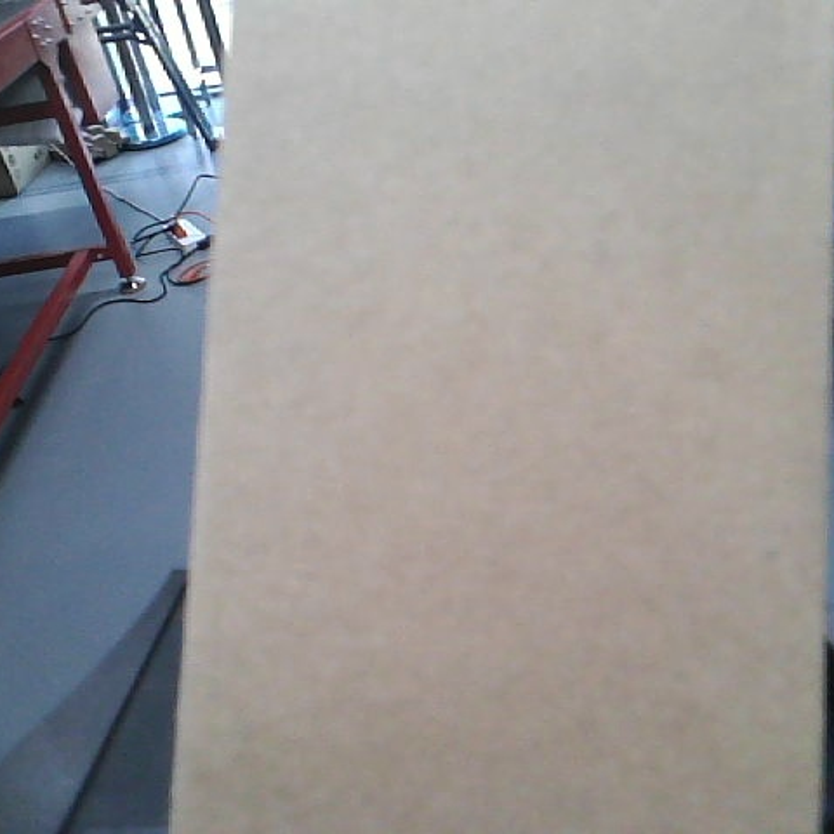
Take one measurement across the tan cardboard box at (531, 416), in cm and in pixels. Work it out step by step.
Actual size ≈ 5.2 cm
Opposite edges: (201, 409), (830, 424)
Size in the image = √((830 − 201)² + (424 − 409)²) = 629 px
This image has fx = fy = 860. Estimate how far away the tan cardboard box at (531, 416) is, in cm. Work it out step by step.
Distance from the camera = focal length × actual size / size in the image = 860 × 5.2 / 629 = 7.1 cm
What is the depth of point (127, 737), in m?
0.079
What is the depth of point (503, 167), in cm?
7.3
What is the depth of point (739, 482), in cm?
7.0
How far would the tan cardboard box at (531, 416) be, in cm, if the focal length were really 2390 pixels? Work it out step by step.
Distance from the camera = focal length × actual size / size in the image = 2390 × 5.2 / 629 = 19.8 cm
